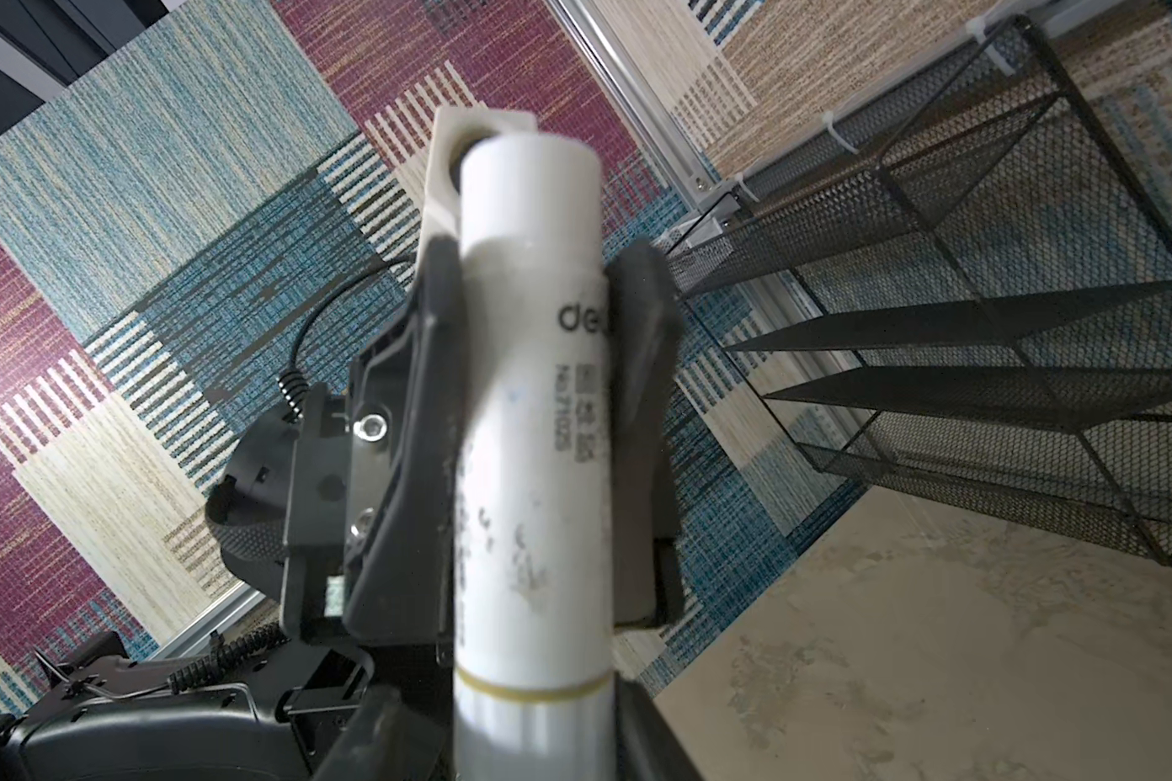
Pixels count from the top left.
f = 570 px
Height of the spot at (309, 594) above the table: 0.413 m
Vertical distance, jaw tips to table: 0.384 m
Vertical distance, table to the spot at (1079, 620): 0.000 m
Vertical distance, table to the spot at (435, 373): 0.433 m
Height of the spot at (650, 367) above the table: 0.414 m
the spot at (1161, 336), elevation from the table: 0.145 m
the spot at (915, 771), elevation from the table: 0.000 m
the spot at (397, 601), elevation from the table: 0.405 m
